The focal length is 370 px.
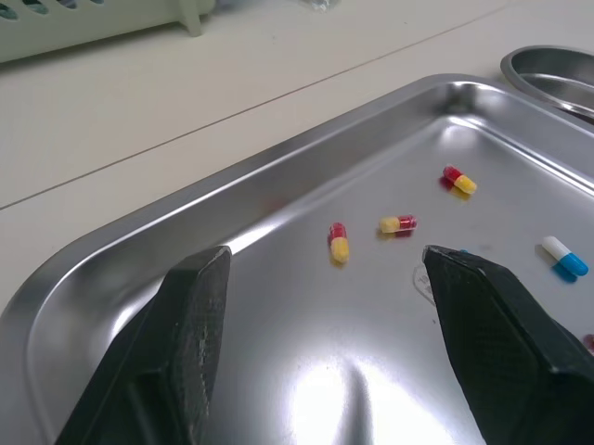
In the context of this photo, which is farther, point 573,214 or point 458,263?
point 573,214

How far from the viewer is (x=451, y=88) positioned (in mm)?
247

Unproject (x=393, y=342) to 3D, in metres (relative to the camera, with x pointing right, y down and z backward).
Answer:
(0.037, 0.048, -0.143)

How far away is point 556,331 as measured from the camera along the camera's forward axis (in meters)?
0.062

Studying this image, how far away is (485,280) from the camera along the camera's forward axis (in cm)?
7.4

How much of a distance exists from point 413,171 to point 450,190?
23mm

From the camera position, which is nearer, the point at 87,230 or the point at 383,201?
the point at 87,230

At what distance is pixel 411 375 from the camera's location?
135mm

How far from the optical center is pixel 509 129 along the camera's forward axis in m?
0.242

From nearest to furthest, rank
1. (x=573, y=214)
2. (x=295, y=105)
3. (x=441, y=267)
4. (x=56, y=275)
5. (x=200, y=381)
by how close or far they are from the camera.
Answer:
(x=200, y=381) → (x=441, y=267) → (x=56, y=275) → (x=573, y=214) → (x=295, y=105)

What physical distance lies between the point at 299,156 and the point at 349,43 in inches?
7.37

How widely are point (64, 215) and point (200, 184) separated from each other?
67 millimetres

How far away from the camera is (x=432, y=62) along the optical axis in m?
0.302

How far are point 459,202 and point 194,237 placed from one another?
0.142 meters

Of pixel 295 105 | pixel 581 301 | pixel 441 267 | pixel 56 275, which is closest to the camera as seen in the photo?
pixel 441 267

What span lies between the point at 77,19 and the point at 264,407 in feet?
0.914

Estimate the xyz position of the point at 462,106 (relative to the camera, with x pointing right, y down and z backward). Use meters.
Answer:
(0.113, -0.079, -0.251)

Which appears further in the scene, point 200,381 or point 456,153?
point 456,153

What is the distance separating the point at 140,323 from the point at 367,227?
135mm

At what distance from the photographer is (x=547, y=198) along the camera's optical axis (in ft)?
0.683

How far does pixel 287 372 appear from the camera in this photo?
0.436ft

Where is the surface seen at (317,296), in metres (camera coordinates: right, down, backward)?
(0.008, 0.032, -0.155)

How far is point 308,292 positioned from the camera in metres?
0.156
